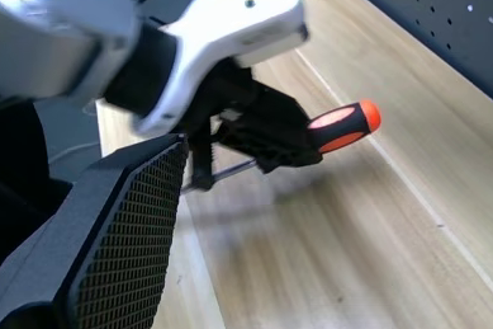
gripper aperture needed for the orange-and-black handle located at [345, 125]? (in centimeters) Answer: It's about 2.5 centimeters across.
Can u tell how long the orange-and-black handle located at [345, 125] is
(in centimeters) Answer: around 4.9 centimeters
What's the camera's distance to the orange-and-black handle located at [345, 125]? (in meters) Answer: Depth: 0.335 meters.
